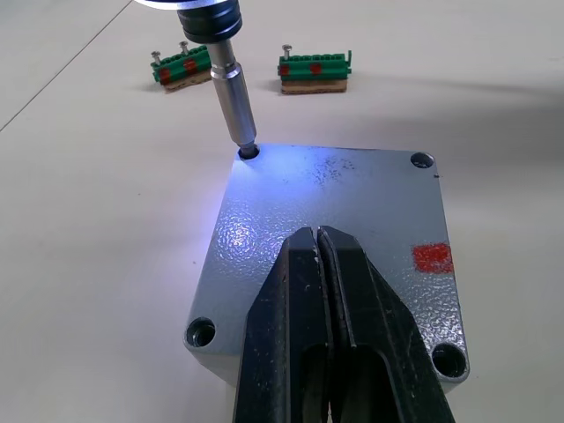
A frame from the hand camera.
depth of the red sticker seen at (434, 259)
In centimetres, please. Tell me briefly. The z-distance from the camera to the red sticker seen at (434, 259) is 10.1 centimetres.
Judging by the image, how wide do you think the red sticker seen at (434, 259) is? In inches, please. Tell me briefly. The physical width of the red sticker seen at (434, 259) comes out to 0.4 inches.
